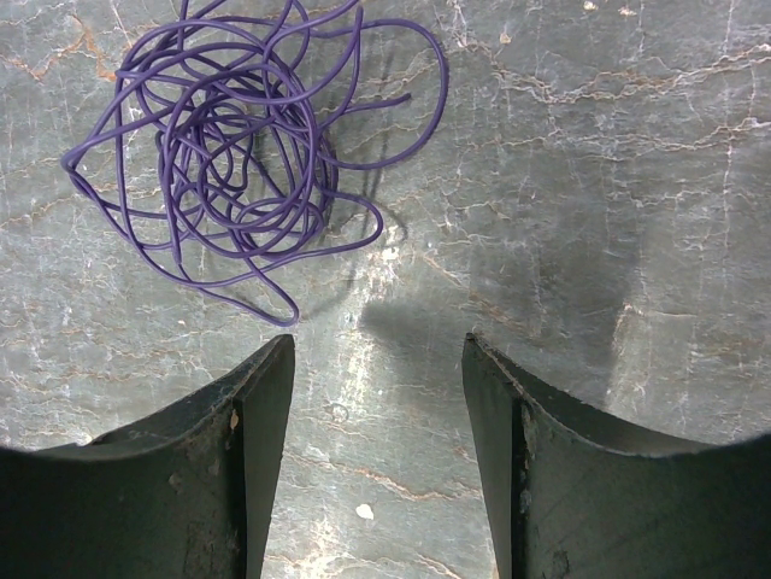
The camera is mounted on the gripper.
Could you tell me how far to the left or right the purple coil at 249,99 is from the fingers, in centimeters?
Left by 4 centimeters
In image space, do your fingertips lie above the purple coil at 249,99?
No
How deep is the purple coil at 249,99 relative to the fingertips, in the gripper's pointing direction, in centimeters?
6 centimeters
